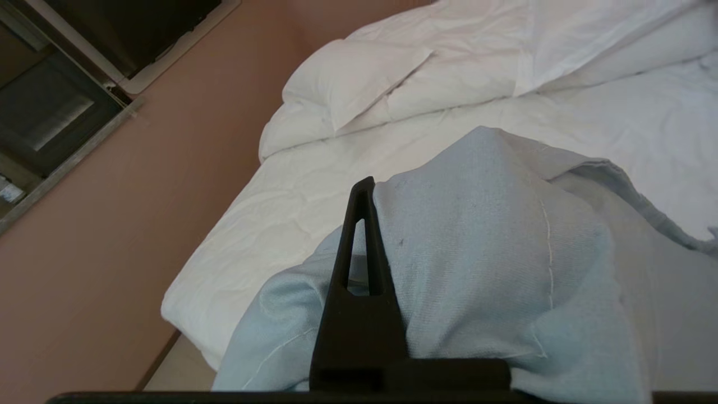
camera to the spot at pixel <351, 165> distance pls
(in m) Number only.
1.30
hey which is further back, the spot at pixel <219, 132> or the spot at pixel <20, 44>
spot at pixel <219, 132>
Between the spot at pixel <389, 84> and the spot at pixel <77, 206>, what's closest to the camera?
spot at pixel <389, 84>
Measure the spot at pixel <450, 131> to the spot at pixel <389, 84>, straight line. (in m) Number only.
0.33
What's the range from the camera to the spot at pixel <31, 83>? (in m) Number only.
1.71
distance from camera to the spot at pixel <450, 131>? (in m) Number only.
1.13
